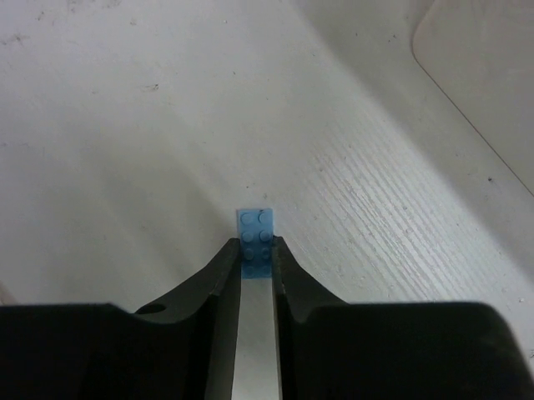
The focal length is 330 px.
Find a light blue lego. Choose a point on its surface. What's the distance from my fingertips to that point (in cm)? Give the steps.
Where the fingertips would meet: at (257, 245), depth ≈ 14.9 cm
Light blue lego: at (254, 222), depth ≈ 14.8 cm
Forward = object depth − fingertip depth = 14.8 − 14.9 = -0.1 cm
Right of the fingertips ≈ -0.1 cm
Down from the fingertips ≈ -1.0 cm
Distance = √(forward² + right² + down²) = √((-0.1)² + (-0.1)² + (-1.0)²) = 1.0 cm
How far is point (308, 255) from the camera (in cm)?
15.2
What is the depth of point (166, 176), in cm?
15.0
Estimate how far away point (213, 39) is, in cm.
14.9
